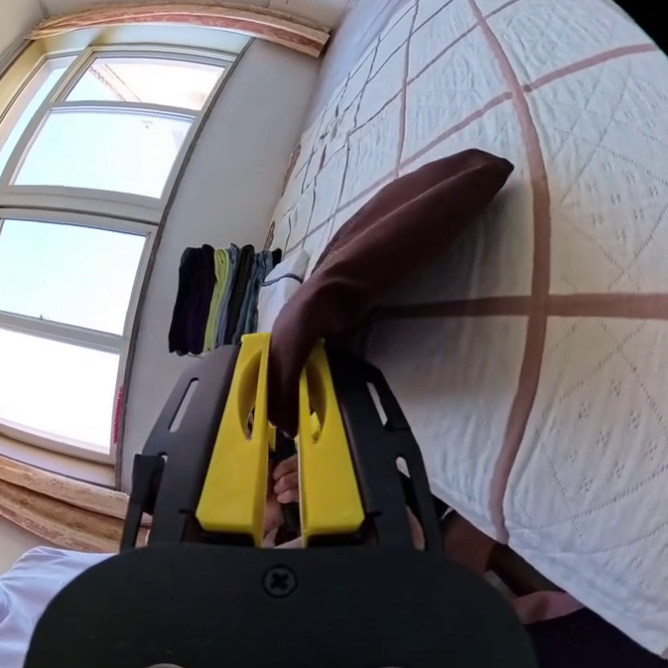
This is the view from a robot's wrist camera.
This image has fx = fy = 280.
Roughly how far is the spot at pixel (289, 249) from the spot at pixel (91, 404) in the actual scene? 139.2 cm.
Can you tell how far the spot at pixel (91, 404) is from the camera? 112.6 cm.
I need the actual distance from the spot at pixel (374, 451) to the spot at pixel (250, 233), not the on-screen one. 132.8 cm.
